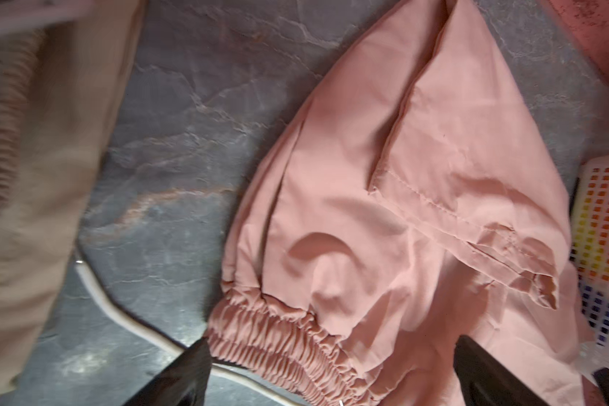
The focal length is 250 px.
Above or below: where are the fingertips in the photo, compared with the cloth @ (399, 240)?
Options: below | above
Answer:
below
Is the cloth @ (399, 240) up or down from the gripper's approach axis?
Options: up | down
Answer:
down
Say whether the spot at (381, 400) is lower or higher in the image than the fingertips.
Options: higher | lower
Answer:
lower
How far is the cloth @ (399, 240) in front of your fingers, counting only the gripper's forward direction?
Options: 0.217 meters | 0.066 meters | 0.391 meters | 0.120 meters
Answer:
0.120 meters
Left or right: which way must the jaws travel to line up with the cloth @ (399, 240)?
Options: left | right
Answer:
right
